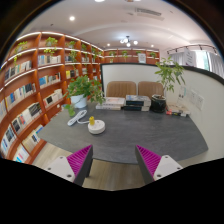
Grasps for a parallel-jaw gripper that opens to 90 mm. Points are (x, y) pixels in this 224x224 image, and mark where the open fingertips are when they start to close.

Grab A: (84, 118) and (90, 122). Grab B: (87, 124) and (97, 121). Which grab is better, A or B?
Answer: B

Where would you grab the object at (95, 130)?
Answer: [[87, 125], [95, 119]]

